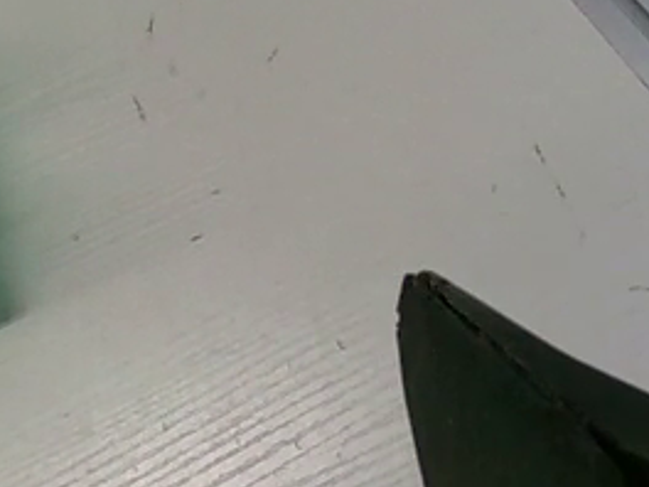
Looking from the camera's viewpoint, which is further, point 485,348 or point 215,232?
point 215,232

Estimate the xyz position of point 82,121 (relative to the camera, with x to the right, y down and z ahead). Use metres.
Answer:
(-0.108, -0.054, 0.420)

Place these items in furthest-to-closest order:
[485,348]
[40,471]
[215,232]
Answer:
1. [215,232]
2. [40,471]
3. [485,348]

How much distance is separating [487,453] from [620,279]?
0.925ft

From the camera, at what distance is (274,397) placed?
368mm

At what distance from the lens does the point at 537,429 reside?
9.9 cm

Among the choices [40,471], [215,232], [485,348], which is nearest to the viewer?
[485,348]

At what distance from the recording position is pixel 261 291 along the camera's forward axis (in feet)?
1.26

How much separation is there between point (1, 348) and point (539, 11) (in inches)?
10.63

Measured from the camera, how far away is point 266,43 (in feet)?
1.41

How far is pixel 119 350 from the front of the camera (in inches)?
14.87

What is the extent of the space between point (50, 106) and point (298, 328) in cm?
15.5

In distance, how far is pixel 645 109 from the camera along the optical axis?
40.8 centimetres

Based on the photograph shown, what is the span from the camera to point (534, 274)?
0.38 m

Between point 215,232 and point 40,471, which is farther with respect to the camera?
point 215,232

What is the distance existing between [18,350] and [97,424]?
0.05 m

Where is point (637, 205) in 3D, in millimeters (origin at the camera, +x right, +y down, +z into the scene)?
(119, -15, 391)

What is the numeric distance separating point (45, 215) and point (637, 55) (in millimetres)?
261

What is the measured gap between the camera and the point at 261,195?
1.316ft

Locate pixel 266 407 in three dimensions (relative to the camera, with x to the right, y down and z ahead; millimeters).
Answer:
(-23, 61, 366)

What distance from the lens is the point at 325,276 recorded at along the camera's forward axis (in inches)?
15.20

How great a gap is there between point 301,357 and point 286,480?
4.6cm
